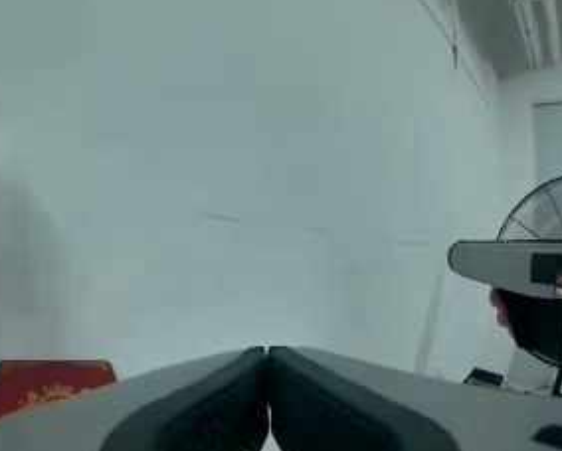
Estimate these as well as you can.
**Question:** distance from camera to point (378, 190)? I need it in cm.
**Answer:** 86.4

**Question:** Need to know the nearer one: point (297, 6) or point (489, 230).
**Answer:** point (297, 6)

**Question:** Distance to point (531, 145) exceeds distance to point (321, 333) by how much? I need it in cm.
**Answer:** 117.4

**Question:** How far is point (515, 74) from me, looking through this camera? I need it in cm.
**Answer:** 199.0

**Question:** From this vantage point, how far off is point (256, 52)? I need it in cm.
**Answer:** 54.6

